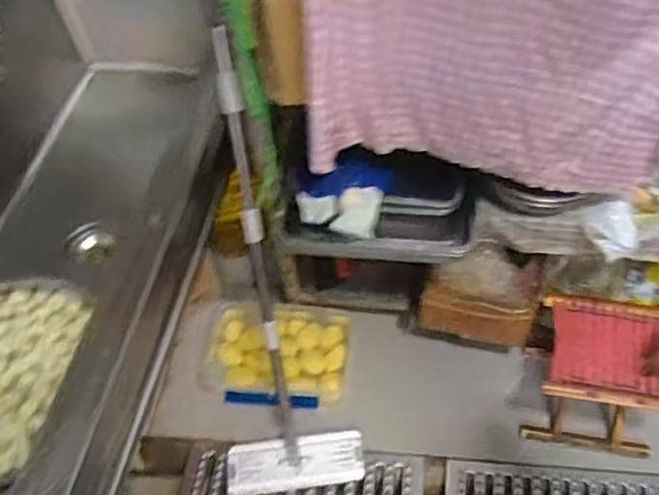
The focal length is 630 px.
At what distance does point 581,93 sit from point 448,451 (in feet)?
3.124

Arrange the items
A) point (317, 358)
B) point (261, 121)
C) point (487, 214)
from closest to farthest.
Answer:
point (261, 121), point (487, 214), point (317, 358)

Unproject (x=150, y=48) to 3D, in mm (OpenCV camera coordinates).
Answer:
(-430, -488, 1635)

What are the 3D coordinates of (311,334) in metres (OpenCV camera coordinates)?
(-0.039, 0.241, 1.734)

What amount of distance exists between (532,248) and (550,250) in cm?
4.0

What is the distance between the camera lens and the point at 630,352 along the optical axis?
136.8 cm

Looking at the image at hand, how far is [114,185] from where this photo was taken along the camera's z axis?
167.9 centimetres

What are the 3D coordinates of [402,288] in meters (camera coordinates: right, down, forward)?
(0.212, 0.118, 1.749)

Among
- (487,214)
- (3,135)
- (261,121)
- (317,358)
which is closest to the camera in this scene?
(261,121)

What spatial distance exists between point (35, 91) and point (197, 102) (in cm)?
38.5

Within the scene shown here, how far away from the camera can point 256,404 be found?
1.615 metres

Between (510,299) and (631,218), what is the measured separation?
13.63 inches

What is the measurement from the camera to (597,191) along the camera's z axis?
122.9 centimetres

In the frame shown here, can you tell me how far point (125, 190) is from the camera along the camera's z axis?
1692mm

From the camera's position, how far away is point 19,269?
157.3 centimetres

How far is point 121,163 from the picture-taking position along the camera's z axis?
5.540ft

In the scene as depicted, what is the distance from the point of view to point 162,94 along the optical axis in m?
1.707

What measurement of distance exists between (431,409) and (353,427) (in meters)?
0.211

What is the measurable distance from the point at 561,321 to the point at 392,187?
548mm

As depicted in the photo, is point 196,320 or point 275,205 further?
point 196,320

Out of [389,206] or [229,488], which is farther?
[229,488]

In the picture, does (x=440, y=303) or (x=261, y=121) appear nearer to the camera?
(x=261, y=121)

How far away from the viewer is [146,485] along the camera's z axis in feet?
5.511
